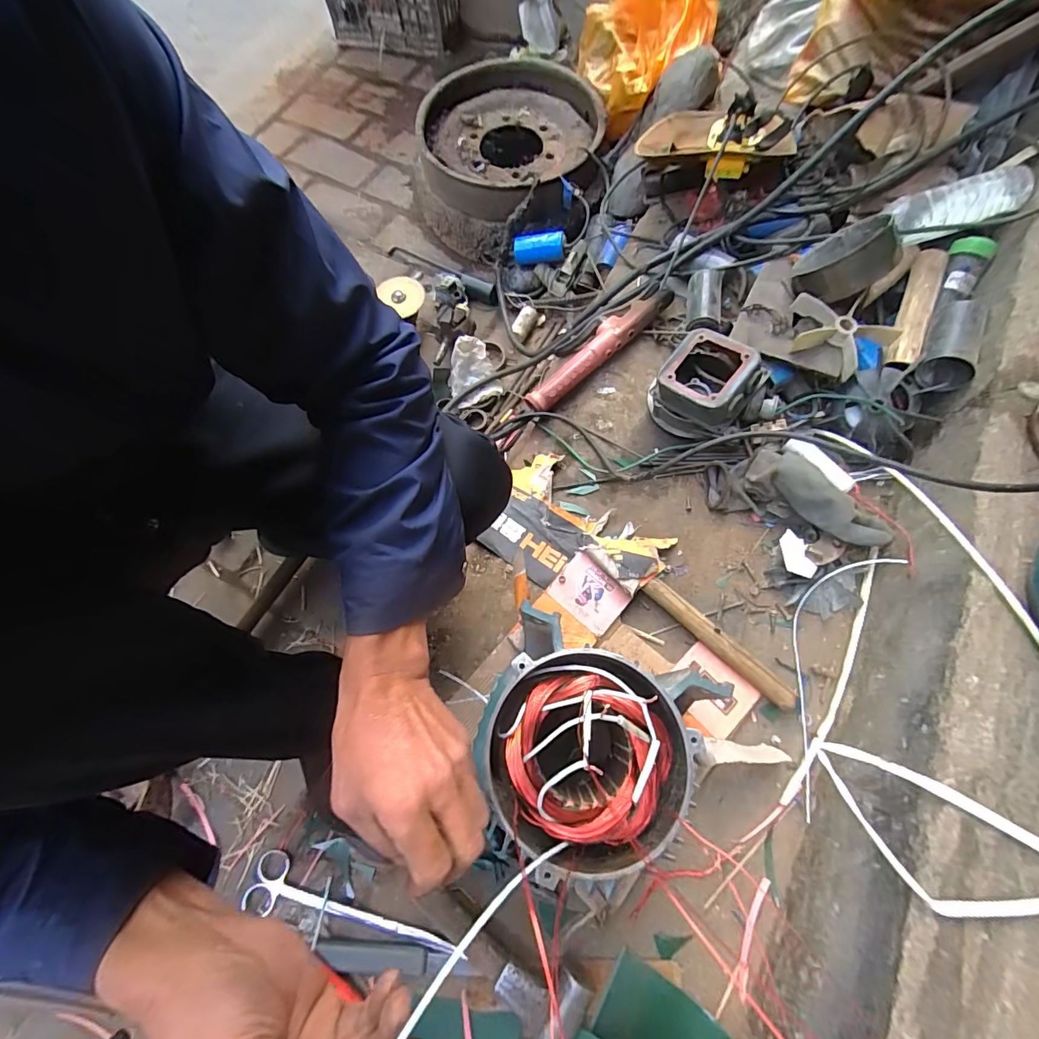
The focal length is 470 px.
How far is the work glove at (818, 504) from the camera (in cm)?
60.4
